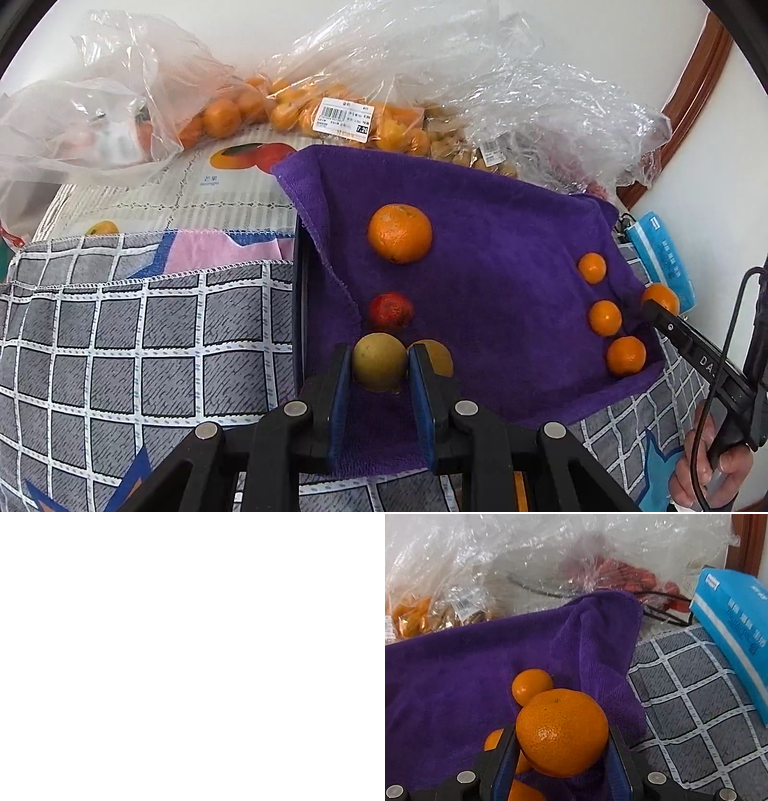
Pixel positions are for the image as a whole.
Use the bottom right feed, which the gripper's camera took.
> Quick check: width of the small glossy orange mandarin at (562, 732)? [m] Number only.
0.041
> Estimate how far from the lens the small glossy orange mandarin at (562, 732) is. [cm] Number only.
10.1
